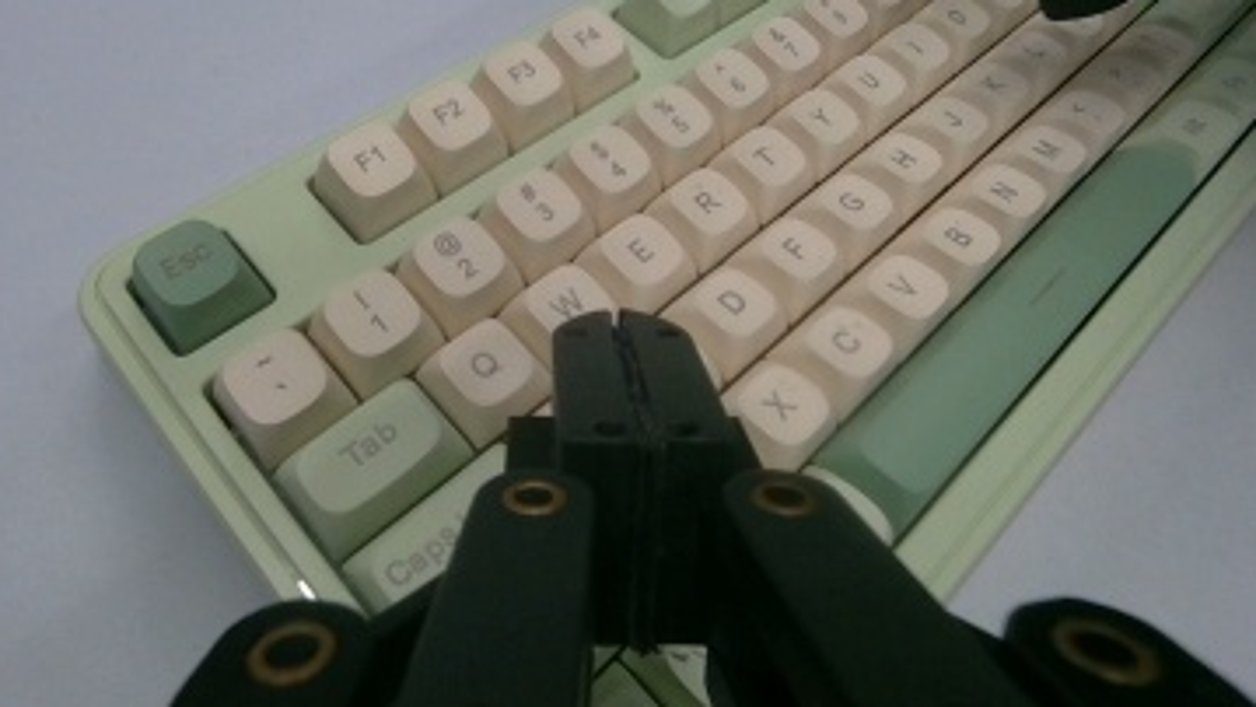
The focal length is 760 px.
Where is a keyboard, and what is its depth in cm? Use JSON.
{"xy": [799, 152], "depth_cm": 16.0}
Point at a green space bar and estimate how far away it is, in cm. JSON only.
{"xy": [907, 439], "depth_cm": 12.8}
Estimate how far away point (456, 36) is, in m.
0.223
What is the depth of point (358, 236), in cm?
14.6
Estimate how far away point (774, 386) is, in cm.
13.1
